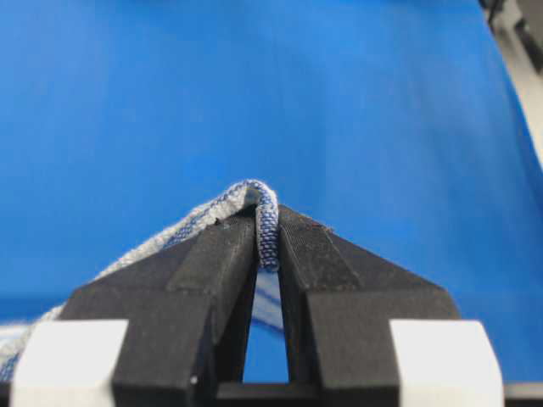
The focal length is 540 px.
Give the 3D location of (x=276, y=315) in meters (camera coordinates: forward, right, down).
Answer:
(0.306, 0.008, 0.066)

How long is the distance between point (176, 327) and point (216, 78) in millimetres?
350

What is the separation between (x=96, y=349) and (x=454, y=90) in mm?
427

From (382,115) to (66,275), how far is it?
25.4cm

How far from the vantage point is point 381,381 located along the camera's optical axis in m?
0.067

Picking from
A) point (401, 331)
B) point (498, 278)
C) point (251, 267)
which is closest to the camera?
point (401, 331)

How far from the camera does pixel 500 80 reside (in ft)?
1.501

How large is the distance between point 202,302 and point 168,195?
0.275 metres

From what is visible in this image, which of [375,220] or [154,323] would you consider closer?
[154,323]

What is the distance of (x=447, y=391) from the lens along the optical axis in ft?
0.213

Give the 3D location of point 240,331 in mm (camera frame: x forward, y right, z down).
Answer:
(129, -5, 31)

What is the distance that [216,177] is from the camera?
362mm

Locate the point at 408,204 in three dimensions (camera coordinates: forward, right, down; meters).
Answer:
(0.376, 0.102, 0.003)

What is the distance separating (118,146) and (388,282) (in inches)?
11.75

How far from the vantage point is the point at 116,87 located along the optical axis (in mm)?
387

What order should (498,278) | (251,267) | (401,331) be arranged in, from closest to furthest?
1. (401,331)
2. (251,267)
3. (498,278)

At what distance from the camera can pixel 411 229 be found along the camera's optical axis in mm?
366

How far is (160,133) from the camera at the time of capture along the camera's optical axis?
373mm

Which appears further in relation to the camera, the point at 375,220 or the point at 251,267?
the point at 375,220

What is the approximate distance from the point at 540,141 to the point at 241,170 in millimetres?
252

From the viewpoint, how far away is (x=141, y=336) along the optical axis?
0.073 metres

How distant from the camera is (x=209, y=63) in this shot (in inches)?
16.30

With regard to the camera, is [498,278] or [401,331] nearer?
[401,331]
